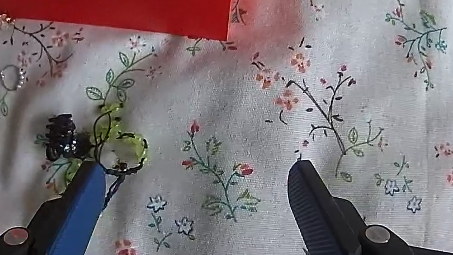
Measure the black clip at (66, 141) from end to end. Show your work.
Physical size ≈ 2.5 cm
Edge pixels: (64, 113), (68, 159)
Size in the image = √((68 − 64)² + (159 − 113)²) = 46 px
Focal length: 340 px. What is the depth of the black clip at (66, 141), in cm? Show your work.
Depth = focal length × physical size ÷ size in the image = 340 × 2.5 ÷ 46 = 18.5 cm
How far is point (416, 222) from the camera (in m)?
0.15
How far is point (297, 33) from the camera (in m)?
0.18
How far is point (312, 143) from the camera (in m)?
0.17
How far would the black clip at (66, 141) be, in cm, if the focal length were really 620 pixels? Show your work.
Depth = focal length × physical size ÷ size in the image = 620 × 2.5 ÷ 46 = 33.7 cm
